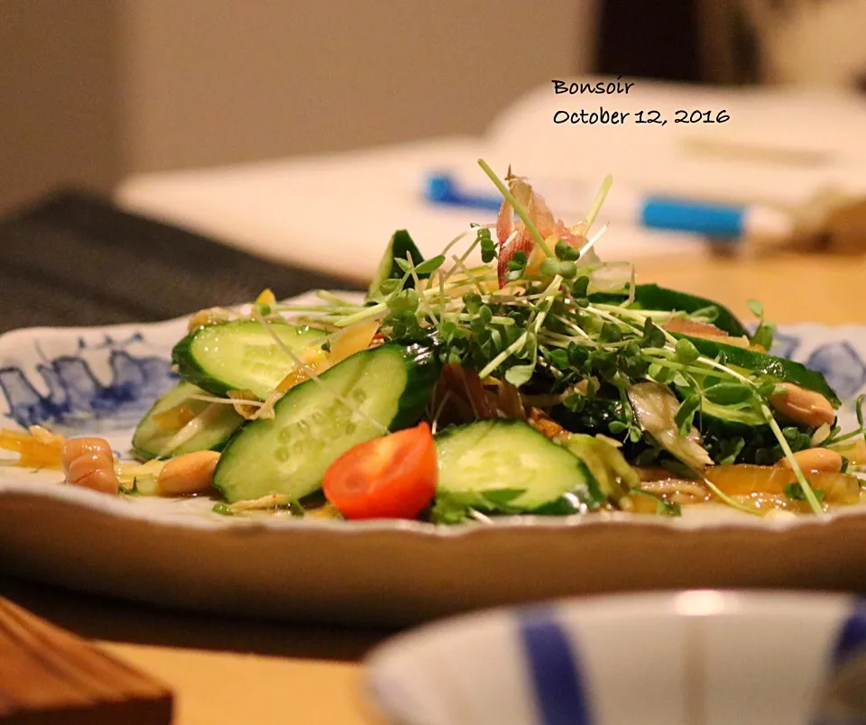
Of the two, the roasted peanut seen at (803, 405) and the spot at pixel (422, 615), the one nearest the camera is the spot at pixel (422, 615).
The distance from the camera to the spot at pixel (326, 557) is 34 cm.
distance from the roasted peanut seen at (803, 405) to the sliced cucumber seen at (327, 421) is roughly 11 cm
Between the spot at pixel (335, 550) and the red tomato seen at (385, 476), the distance is 3 cm.
